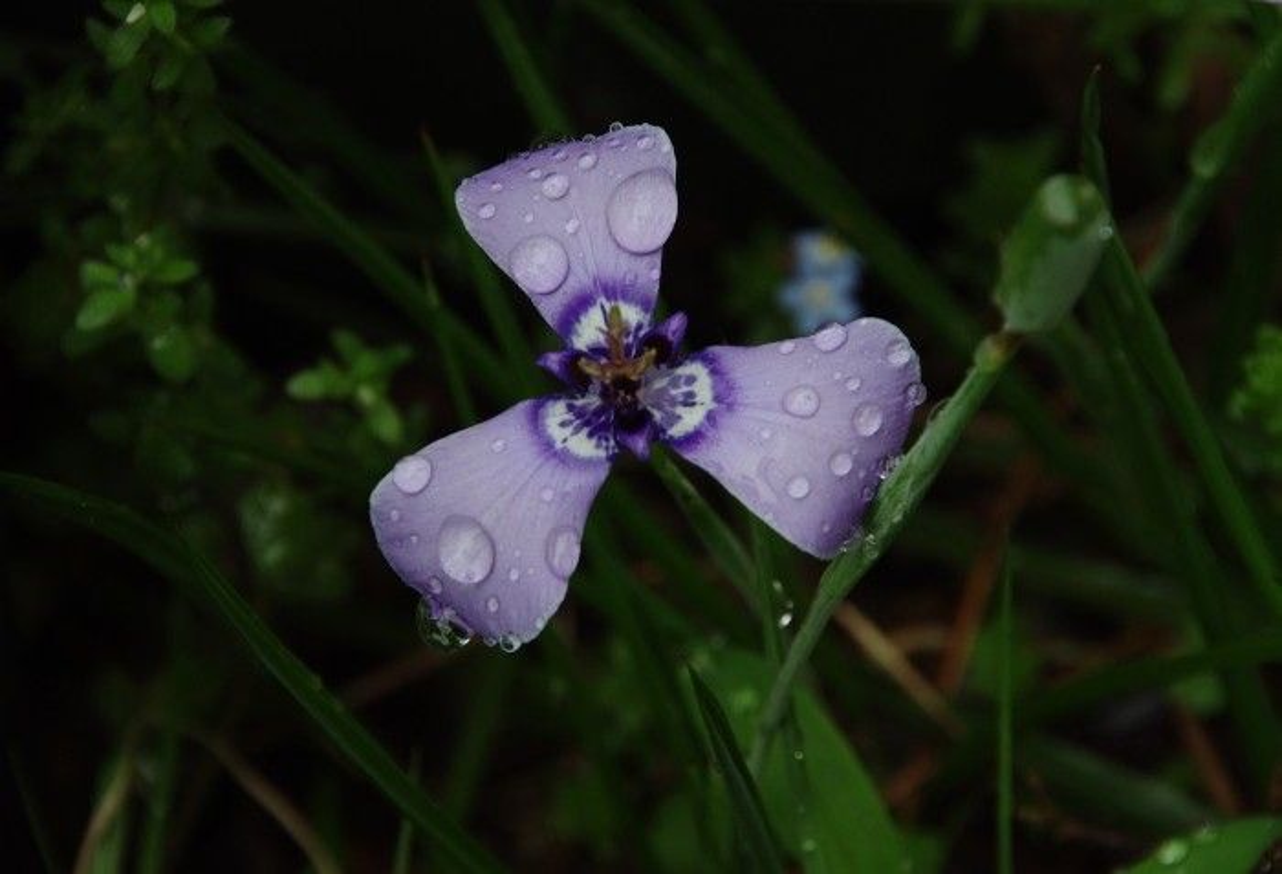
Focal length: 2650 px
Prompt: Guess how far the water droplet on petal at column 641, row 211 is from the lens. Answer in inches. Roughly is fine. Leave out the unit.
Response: 9

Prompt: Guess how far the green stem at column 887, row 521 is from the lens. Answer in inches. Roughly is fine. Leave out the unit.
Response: 9

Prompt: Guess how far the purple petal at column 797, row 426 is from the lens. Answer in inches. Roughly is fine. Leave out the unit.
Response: 9

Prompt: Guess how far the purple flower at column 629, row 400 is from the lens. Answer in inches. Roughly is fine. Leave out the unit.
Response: 9

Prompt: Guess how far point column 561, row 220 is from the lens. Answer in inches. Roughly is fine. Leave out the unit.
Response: 9

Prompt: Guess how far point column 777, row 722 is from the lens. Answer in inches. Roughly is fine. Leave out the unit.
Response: 9

